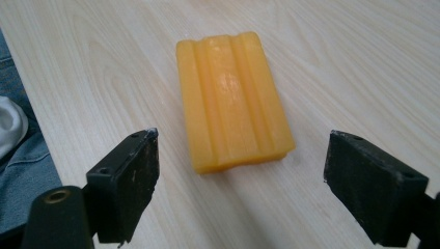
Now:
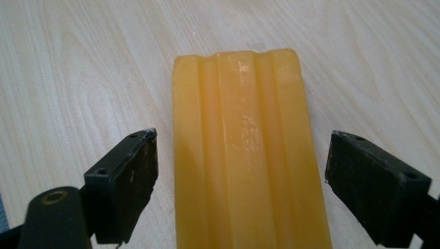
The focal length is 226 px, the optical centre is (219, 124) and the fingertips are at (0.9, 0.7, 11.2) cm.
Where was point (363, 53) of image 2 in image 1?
[305, 38]
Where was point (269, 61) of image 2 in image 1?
[240, 41]
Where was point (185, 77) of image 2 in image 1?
[185, 54]
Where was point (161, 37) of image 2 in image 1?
[162, 40]
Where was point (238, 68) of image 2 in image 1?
[220, 47]
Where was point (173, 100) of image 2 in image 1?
[179, 75]
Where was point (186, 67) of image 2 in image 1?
[184, 49]
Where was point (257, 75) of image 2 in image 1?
[233, 49]
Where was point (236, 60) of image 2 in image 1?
[218, 41]
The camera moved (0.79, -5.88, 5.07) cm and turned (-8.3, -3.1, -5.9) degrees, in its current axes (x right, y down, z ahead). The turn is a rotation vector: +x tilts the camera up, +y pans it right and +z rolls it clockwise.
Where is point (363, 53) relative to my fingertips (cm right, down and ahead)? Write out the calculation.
Match in image 1: (305, 38)
Lens distortion: small
Without the rotation = (305, 38) rotated by (8.3, 3.1, 5.9) degrees = (337, 7)
Disparity in y = 7 − 53 = -46 px
Pixels from centre = 7 − 124 = -117 px
Depth = (focal length × move down − pixels from centre × move ahead) / disparity = (226 × (-5.88) − (-117) × 5.07) / (-46) = (-1328.88 − (-593.19)) / (-46) = -735.69 / (-46) = 16.0 cm
Right of the camera = (x − centre x) × depth / focal length = (363 − 219) × 16.0 / 226 = 10.2 cm
Down from the camera = (y − centre y) × depth / focal length = (53 − 124) × 16.0 / 226 = -5.0 cm
From the fingertips = (right, down, depth) − fingertips = (10.2, -5.0, 16.0) − (0.9, 0.7, 11.2) = (9.3, -5.7, 4.8) cm
Between the fingers? no
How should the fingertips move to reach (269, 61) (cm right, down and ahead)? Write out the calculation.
Match in image 1: (240, 41)
Lens distortion: small
Without the rotation = (240, 41) rotated by (8.3, 3.1, 5.9) degrees = (265, 4)
Disparity in y = 4 − 61 = -57 px
Pixels from centre = 4 − 124 = -120 px
Depth = (focal length × move down − pixels from centre × move ahead) / disparity = (226 × (-5.88) − (-120) × 5.07) / (-57) = (-1328.88 − (-608.4)) / (-57) = -720.48 / (-57) = 12.6 cm
Right of the camera = (x − centre x) × depth / focal length = (269 − 219) × 12.6 / 226 = 2.8 cm
Down from the camera = (y − centre y) × depth / focal length = (61 − 124) × 12.6 / 226 = -3.5 cm
From the fingertips = (right, down, depth) − fingertips = (2.8, -3.5, 12.6) − (0.9, 0.7, 11.2) = (1.9, -4.2, 1.4) cm
Between the fingers? no
